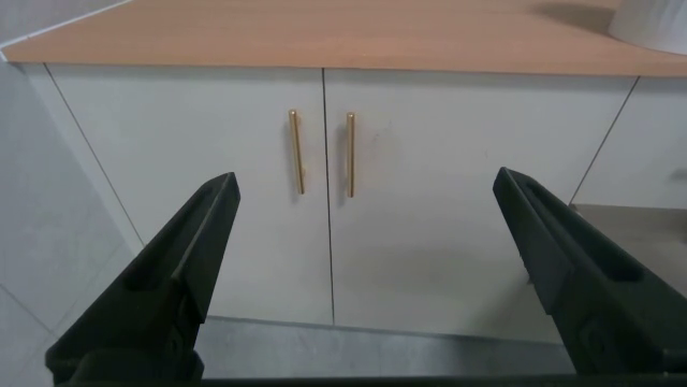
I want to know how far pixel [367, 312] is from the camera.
roughly 80.8 cm
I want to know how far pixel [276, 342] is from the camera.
roughly 92.9 cm
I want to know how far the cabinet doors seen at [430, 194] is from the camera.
roughly 56.5 cm
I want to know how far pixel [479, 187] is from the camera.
roughly 54.7 cm
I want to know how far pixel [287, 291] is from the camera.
roughly 78.0 cm
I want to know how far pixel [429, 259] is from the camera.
roughly 66.8 cm
